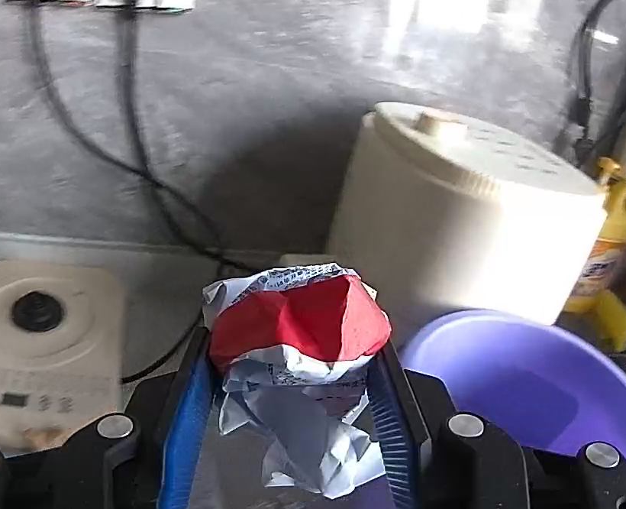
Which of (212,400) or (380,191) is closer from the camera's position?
(212,400)

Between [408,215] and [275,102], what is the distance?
0.201 meters

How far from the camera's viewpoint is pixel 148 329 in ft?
1.463

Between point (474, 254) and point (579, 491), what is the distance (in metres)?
0.253

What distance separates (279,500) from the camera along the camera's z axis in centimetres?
29.8

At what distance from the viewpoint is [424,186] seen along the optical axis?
0.302 meters

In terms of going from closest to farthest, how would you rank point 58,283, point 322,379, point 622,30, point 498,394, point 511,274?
point 322,379
point 511,274
point 498,394
point 58,283
point 622,30

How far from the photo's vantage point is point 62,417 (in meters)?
0.308

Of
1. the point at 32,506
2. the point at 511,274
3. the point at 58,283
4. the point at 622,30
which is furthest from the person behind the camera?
the point at 622,30

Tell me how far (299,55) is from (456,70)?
17.8cm

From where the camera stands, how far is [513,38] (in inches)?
18.21

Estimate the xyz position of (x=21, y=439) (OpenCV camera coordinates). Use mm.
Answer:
(-212, 142, 281)

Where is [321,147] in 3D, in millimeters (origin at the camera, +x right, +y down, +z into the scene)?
(10, -111, 482)

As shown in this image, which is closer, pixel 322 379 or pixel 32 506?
pixel 32 506

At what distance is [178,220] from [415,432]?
0.440 m

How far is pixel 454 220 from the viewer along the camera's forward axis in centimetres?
29.6

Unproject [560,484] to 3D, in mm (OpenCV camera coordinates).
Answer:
(43, 40, 66)

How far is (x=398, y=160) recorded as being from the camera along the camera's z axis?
0.323 metres

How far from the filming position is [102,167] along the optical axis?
0.430 meters

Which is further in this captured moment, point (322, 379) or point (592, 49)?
point (592, 49)

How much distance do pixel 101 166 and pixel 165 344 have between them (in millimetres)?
188

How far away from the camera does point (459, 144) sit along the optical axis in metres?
0.338

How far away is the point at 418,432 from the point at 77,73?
16.71 inches
